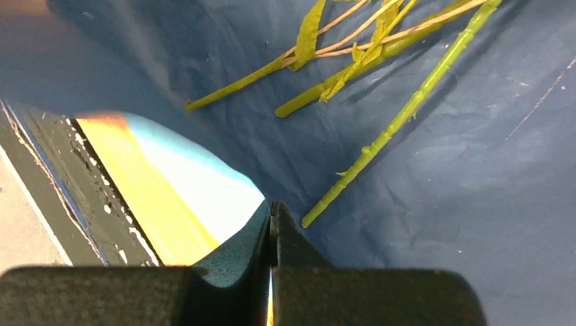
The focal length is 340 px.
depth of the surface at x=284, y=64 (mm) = 180
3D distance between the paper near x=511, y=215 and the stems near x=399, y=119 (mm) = 63
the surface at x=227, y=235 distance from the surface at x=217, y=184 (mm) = 36
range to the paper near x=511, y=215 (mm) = 147
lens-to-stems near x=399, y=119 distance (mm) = 160
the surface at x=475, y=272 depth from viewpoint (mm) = 160
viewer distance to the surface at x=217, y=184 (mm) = 226
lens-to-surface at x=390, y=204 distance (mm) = 172
